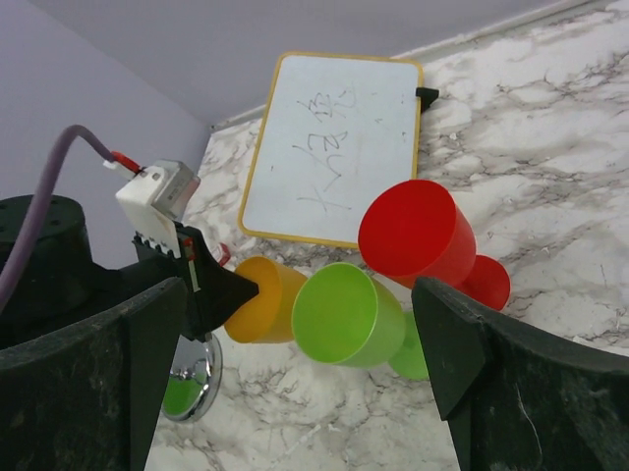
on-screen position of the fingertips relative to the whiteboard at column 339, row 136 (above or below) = Below.
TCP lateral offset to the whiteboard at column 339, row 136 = Right 4.3 centimeters.
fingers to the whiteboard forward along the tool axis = 34.9 centimeters.
